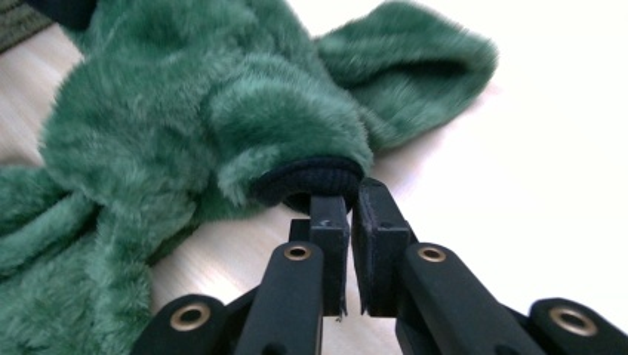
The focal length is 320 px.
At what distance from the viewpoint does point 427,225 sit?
0.141 metres

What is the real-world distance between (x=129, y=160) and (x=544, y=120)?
0.632ft

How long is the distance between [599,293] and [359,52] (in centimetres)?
14.0

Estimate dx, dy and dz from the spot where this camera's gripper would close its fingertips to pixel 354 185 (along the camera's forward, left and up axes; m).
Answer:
(-0.018, -0.003, 0.004)

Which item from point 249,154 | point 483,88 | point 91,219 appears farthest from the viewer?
point 483,88

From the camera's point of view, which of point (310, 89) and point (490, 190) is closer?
point (310, 89)

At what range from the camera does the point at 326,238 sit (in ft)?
0.244

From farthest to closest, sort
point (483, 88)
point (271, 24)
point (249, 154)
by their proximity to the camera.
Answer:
1. point (483, 88)
2. point (271, 24)
3. point (249, 154)

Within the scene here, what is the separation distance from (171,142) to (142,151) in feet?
0.037

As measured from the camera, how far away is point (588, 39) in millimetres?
186

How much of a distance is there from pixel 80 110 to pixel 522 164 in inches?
7.48

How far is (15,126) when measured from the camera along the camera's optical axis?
0.697 ft

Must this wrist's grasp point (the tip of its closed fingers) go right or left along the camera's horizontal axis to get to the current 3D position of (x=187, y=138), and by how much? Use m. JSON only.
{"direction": "left", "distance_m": 0.058}

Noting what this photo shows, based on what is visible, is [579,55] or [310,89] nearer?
[310,89]

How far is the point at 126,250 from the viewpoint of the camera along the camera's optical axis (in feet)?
0.401

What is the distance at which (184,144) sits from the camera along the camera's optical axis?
12.6 cm

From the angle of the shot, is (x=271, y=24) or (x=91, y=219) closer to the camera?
(x=271, y=24)

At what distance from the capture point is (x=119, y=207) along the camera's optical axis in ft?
0.402

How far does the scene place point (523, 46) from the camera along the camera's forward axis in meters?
0.190

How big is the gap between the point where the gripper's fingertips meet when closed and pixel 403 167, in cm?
5.9

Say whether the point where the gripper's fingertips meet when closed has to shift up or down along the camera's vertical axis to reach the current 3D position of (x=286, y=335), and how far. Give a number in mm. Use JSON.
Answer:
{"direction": "down", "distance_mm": 17}

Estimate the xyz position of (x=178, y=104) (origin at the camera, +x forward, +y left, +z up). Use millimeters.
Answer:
(119, 50, 27)

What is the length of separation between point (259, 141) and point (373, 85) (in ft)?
0.300

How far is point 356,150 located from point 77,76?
110mm

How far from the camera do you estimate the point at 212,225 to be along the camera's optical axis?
155mm

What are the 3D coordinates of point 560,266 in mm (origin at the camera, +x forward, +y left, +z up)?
(126, -97, -35)

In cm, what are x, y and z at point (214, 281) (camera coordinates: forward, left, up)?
(14.0, 4.3, -4.6)
